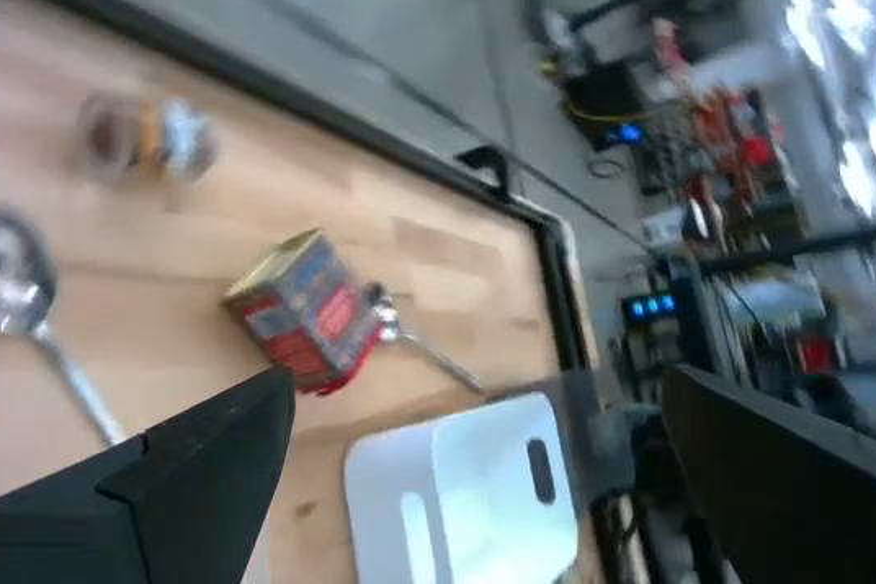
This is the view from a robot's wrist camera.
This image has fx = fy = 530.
If a cursor that belongs on the spoon seen at [450, 368] sat on the thin handle seen at [84, 390] instead, which way would it be off, right or left?
Left.
If the camera faces along -z, as in OpenGL, which would have the smaller z coordinate, the thin handle seen at [84, 390] or the spoon seen at [450, 368]?
The spoon.
Interpolating halfway from the thin handle seen at [84, 390] toward the spoon seen at [450, 368], is the new point to the right or left of where you started?
Right.
